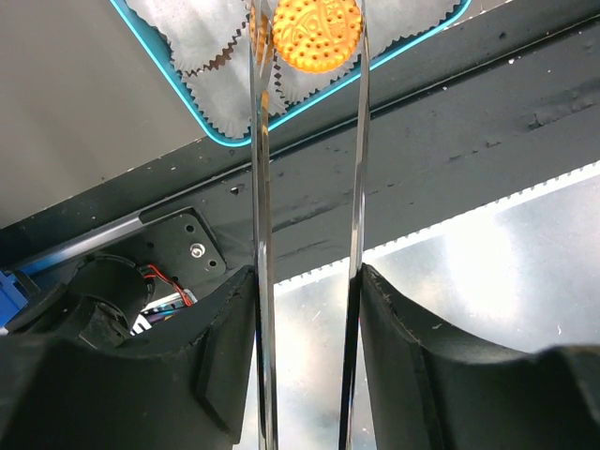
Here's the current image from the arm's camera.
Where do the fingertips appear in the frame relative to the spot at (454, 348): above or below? In the frame, the fingertips are above the spot at (454, 348).
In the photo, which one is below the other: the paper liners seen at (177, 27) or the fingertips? In the photo, the fingertips are below the paper liners seen at (177, 27).
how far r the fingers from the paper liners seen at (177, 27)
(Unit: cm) The gap is 18.9 centimetres.
